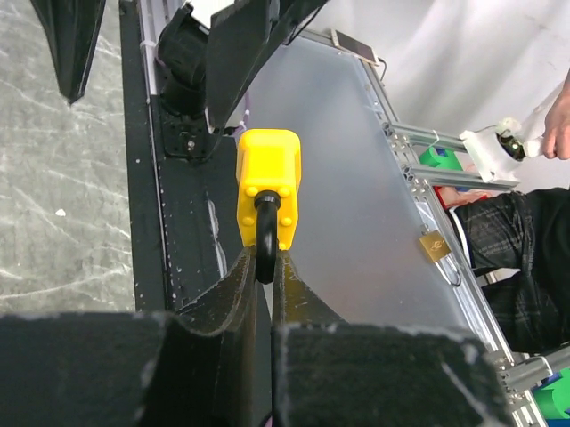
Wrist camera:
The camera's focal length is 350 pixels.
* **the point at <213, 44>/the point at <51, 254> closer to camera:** The point at <213, 44>.
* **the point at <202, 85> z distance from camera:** 0.48 meters.
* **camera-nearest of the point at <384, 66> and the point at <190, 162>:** The point at <190, 162>.
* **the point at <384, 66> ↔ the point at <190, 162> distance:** 0.71 meters.
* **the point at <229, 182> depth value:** 0.51 meters.
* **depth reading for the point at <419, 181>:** 0.74 meters.
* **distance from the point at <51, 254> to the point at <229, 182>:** 0.24 meters.
